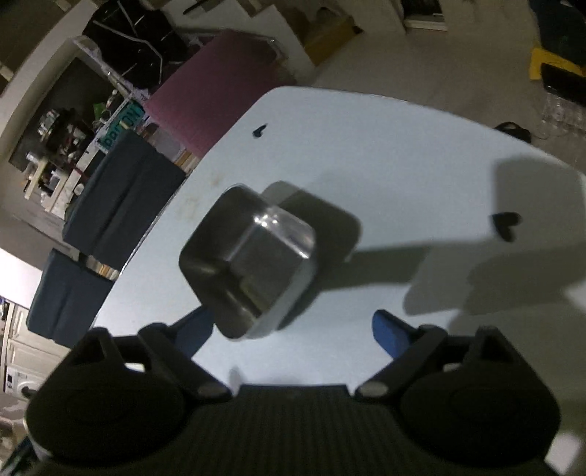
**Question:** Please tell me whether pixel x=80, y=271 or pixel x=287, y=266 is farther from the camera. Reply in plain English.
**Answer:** Of pixel x=80, y=271 and pixel x=287, y=266, the one farther from the camera is pixel x=80, y=271.

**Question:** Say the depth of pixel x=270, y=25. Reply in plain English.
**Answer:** The range from the camera to pixel x=270, y=25 is 148.4 cm.

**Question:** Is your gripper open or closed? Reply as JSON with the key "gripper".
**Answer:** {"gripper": "open"}

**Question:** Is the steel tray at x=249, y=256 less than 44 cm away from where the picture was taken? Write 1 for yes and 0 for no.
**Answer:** 1

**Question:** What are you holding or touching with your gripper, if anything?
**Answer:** I am not holding or touching anything with my gripper.

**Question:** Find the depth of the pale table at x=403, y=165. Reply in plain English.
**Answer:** The pale table at x=403, y=165 is at a depth of 21.3 cm.

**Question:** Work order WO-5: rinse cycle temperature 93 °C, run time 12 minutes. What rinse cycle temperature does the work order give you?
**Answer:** 93 °C

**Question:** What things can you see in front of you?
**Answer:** I can see a rectangular metal container on a pale table, my black gripper fingers, dark grey panels and a mauve one beside the table, and clutter in the background.

